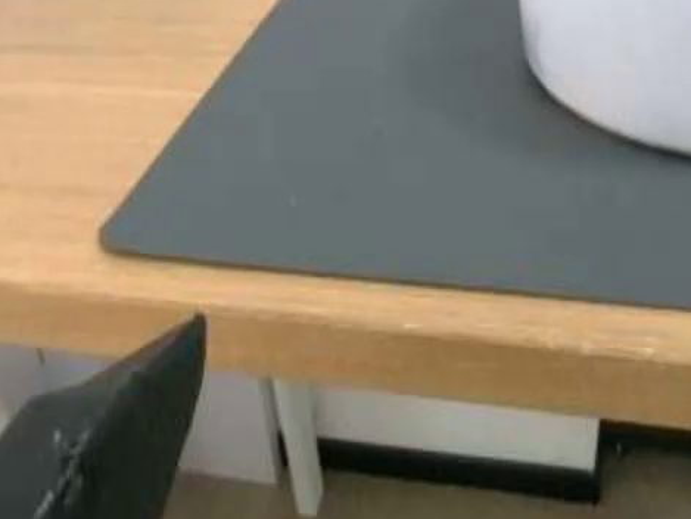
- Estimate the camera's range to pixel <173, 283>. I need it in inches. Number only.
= 11.1
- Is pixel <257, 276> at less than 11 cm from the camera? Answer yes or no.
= no
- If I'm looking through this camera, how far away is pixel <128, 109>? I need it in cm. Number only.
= 39.7
